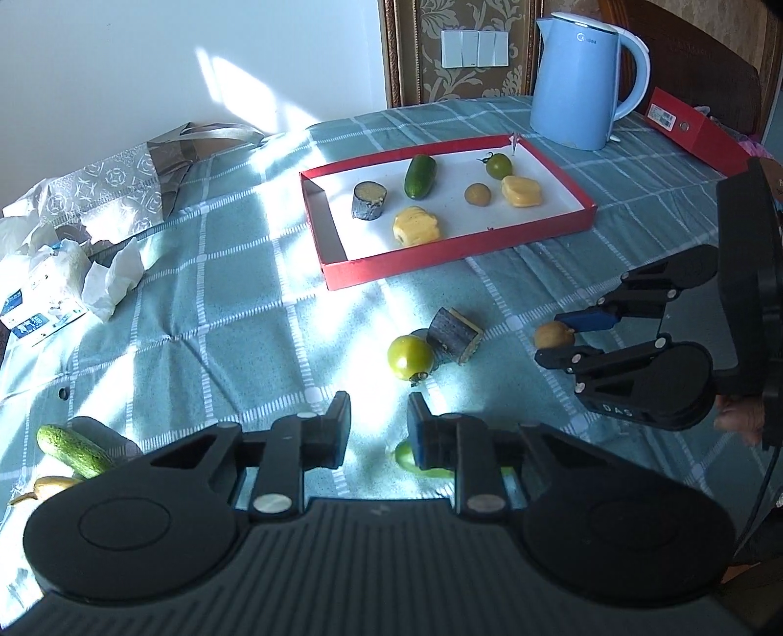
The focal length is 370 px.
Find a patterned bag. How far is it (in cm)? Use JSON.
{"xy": [113, 186], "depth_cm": 38.6}
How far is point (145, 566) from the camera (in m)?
0.04
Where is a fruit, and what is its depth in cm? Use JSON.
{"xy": [551, 335], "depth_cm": 25.1}
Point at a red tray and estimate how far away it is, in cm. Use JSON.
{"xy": [455, 255], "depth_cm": 34.5}
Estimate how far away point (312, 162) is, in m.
0.50
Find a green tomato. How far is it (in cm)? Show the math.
Pixel: (410, 357)
Endpoints: (387, 358), (435, 358)
Size in pixels = 435 − 387 = 48 px
True size ≈ 3.6 cm
Distance from the camera = focal length × true size ÷ size in pixels = 370 × 3.6 ÷ 48 = 27.8 cm
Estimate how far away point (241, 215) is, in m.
0.43
